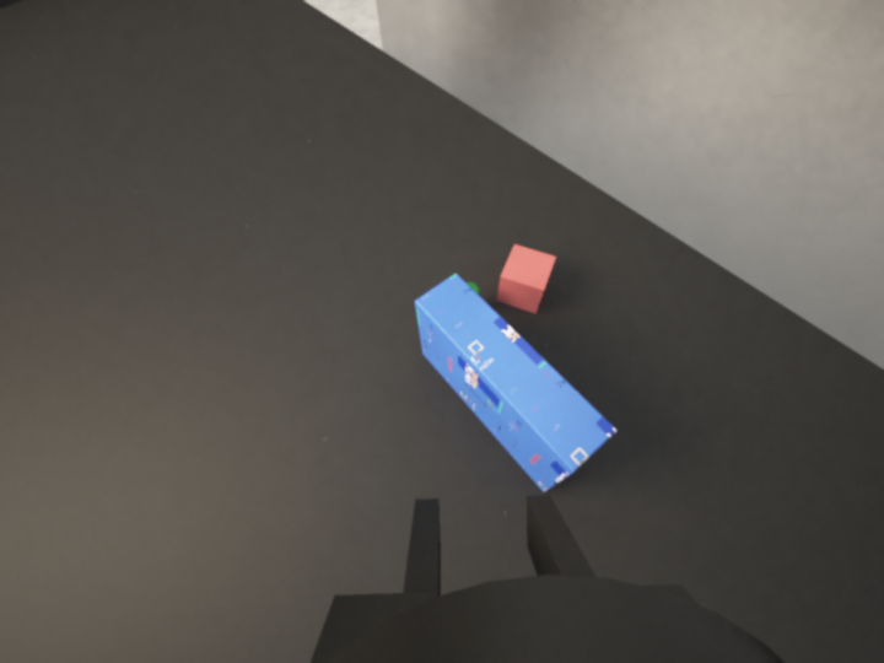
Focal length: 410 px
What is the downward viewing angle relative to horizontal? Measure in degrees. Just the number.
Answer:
62
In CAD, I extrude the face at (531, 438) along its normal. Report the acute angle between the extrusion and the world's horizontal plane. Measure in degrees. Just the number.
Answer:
0
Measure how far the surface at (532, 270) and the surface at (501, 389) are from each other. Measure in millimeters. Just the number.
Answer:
132
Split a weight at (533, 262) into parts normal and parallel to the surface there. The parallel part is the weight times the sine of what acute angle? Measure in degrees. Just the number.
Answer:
0
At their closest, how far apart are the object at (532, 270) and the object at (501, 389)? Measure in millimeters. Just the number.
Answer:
47
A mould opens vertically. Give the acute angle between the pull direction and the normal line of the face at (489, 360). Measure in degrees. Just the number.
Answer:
0
